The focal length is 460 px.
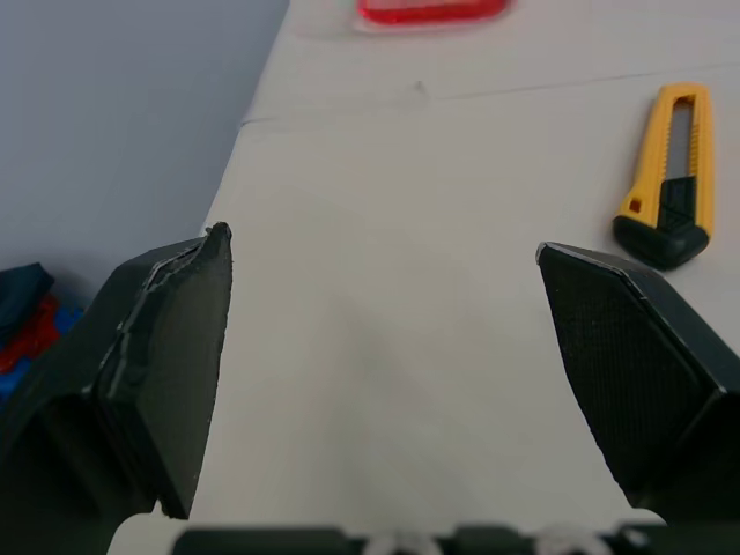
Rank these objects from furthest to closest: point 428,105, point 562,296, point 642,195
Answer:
point 428,105, point 642,195, point 562,296

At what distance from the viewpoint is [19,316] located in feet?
2.676

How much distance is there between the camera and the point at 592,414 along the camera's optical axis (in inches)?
3.06

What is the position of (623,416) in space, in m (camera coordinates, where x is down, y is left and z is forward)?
(0.022, -0.039, 0.069)

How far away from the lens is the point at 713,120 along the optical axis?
241mm

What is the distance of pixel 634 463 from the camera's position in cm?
6.7

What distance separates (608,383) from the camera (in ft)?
0.240

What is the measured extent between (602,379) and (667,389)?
0.014 m

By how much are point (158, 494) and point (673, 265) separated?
0.671ft

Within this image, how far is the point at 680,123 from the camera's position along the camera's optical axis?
0.780ft

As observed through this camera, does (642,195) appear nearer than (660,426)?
No

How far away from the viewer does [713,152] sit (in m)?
0.226

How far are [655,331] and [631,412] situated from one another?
0.044 ft

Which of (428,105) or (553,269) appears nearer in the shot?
(553,269)

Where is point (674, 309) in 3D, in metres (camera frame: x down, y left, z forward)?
(0.005, -0.044, 0.065)

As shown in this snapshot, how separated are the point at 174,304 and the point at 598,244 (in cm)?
19.4

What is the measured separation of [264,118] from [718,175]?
0.284 meters

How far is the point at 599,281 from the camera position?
7.6 cm

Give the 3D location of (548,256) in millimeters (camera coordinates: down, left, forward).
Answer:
(-4, -38, 97)

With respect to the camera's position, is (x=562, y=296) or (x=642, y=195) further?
(x=642, y=195)

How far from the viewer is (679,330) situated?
6.1 centimetres

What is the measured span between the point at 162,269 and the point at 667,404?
7.5cm

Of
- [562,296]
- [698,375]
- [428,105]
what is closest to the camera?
[698,375]
